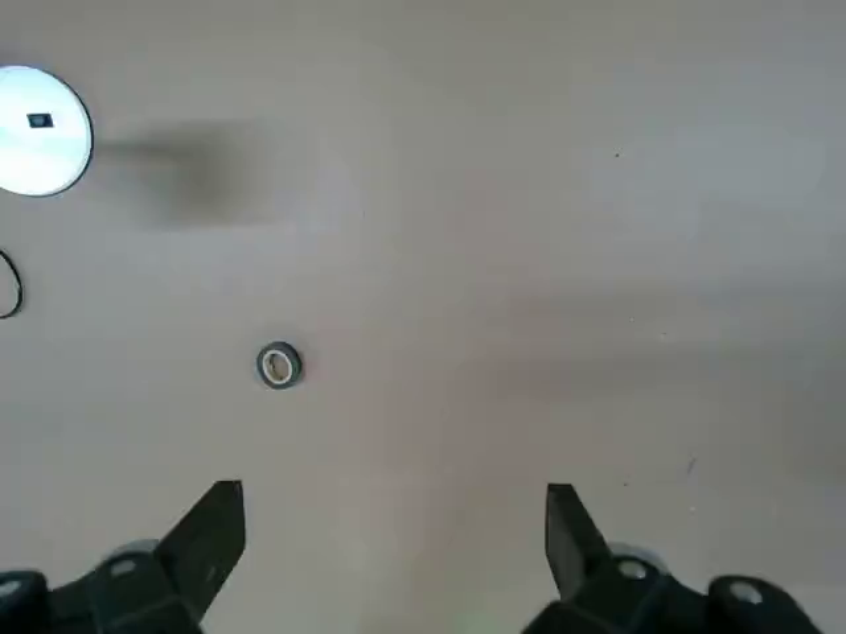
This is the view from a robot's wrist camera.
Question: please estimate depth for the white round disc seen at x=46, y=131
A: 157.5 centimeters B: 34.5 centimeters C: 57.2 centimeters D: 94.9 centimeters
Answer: C

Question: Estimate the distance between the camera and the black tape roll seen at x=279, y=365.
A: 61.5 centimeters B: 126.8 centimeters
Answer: A

